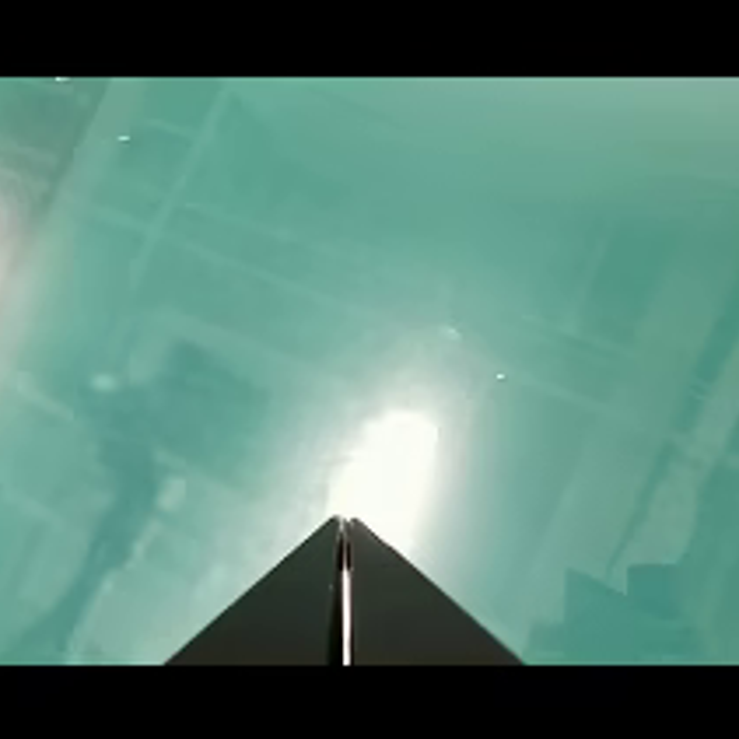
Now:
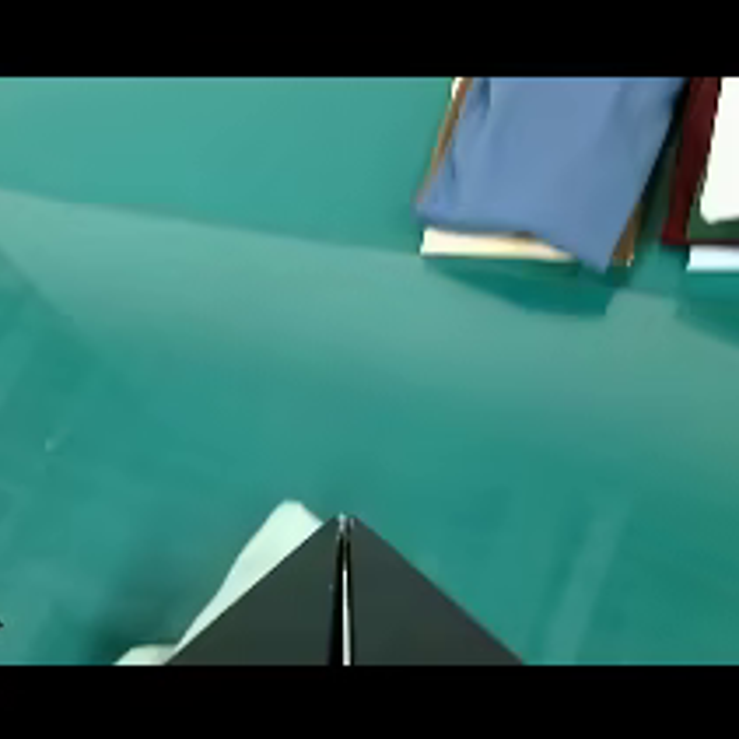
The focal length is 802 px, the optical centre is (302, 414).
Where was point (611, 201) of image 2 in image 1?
out of view
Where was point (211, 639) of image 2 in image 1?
on the gripper
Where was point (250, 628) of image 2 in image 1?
on the gripper
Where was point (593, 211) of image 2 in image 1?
out of view
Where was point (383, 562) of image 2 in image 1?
on the gripper
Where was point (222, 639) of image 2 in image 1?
on the gripper
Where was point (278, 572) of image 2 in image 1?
on the gripper
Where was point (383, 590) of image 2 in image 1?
on the gripper
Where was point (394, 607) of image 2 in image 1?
on the gripper
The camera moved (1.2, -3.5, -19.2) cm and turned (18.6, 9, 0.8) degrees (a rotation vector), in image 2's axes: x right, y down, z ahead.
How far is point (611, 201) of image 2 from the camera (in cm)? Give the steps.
In image 1: out of view, so can't triangulate
Estimated depth ≈ 56.8 cm
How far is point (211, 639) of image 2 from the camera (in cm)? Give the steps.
In image 1: it moves with the camera, so can't triangulate
Estimated depth ≈ 11.2 cm
